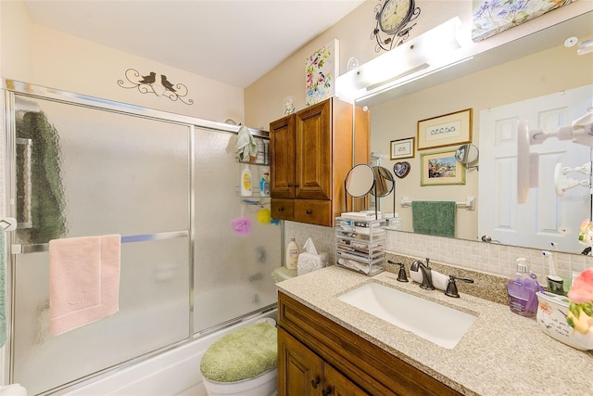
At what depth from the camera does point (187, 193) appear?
156cm

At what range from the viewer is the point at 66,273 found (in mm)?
1142

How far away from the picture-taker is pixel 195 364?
60.9 inches

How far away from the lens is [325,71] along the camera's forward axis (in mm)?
1532

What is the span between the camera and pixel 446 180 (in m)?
1.03

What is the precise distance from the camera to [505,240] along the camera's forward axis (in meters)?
0.89

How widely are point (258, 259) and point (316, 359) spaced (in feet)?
3.85

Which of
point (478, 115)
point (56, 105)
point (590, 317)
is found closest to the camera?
point (590, 317)

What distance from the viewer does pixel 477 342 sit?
637mm

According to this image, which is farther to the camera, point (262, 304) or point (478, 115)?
point (262, 304)

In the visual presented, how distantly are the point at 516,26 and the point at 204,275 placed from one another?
215cm

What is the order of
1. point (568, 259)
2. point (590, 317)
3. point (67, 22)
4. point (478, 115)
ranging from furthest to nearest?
1. point (67, 22)
2. point (478, 115)
3. point (568, 259)
4. point (590, 317)

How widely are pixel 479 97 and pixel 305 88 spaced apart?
114 cm

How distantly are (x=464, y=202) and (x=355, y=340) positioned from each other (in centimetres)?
76

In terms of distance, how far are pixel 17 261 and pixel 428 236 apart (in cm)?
203

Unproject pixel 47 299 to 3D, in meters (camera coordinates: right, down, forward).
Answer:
(-1.32, 0.54, 1.17)

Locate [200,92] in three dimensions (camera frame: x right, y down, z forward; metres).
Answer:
(-0.96, -1.06, 2.21)

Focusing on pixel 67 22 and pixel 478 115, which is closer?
pixel 478 115

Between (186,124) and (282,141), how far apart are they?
0.67 m

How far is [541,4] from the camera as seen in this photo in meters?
0.81

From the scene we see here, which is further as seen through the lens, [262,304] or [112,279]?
[262,304]

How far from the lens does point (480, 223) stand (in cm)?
95

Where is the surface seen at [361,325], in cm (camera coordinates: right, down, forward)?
(21, 42, 73)
